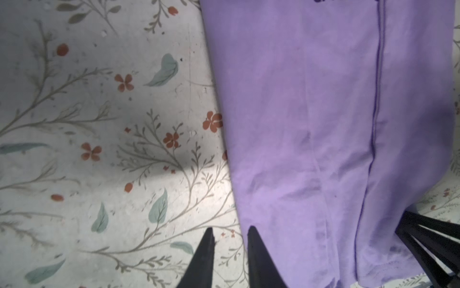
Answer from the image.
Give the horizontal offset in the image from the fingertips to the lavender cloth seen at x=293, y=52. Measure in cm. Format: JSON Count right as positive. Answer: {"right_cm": 5.3}
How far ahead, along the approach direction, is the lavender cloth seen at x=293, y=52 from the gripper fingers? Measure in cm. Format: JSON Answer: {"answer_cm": 8.5}
